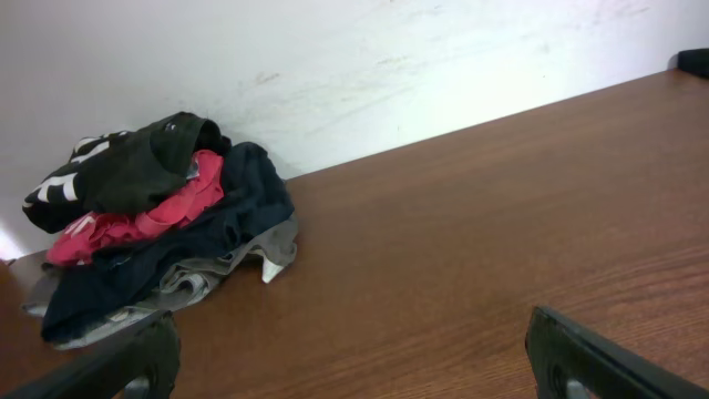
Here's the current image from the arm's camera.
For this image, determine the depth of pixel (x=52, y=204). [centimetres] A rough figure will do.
42 cm
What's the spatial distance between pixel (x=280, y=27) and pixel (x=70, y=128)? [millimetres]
355 mm
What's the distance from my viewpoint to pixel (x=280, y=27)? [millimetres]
519 mm
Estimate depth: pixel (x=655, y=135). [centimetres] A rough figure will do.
46 cm
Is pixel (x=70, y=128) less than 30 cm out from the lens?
no
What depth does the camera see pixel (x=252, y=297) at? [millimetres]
380 mm
